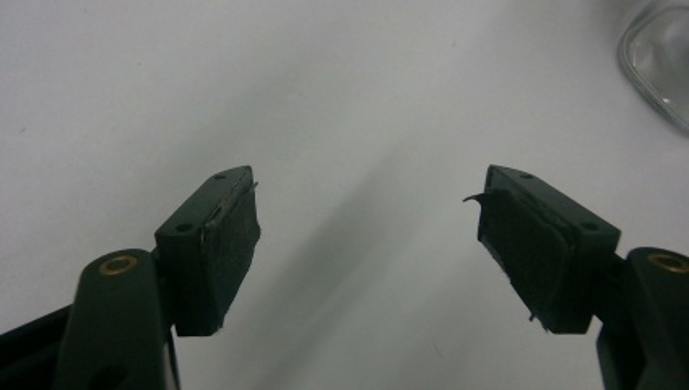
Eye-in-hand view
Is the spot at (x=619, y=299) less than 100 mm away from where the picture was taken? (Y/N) Y
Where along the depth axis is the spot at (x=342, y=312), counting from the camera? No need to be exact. Around 153 mm.
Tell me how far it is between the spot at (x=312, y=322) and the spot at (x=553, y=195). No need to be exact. approx 108 mm
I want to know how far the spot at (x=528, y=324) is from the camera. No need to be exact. Maybe 162 mm.
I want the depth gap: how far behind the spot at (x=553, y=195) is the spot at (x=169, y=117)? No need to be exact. 75 mm more distance.
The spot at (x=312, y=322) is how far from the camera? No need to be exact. About 151 mm from the camera.
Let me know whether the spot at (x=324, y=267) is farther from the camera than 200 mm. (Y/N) N
